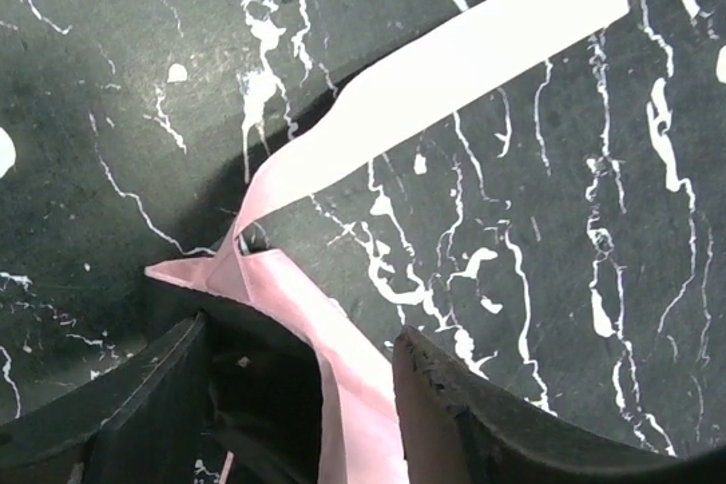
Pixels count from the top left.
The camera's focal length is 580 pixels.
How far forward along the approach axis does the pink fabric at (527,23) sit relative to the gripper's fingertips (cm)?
12.0 cm
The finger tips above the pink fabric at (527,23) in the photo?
no
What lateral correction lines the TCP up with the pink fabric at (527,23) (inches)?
3.3 in to the right
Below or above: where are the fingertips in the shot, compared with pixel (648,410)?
above
